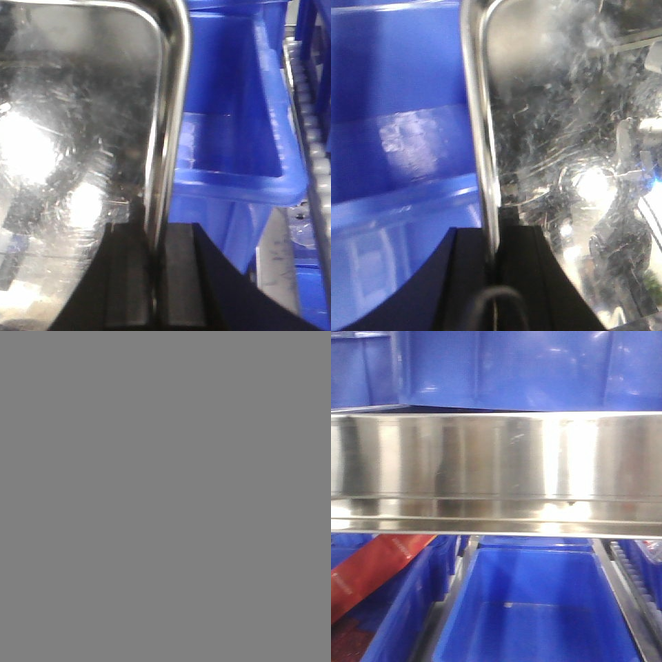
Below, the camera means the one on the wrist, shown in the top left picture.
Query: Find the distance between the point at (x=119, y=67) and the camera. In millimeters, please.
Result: About 145 millimeters.
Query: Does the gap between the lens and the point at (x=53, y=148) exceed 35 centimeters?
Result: No.
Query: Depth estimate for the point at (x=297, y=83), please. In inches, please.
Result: About 26.2 inches.
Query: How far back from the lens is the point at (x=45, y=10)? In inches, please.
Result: About 5.8 inches.
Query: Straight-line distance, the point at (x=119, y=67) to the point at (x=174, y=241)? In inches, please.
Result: About 3.1 inches.
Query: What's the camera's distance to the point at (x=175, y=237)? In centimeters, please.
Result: About 10.7 centimeters.
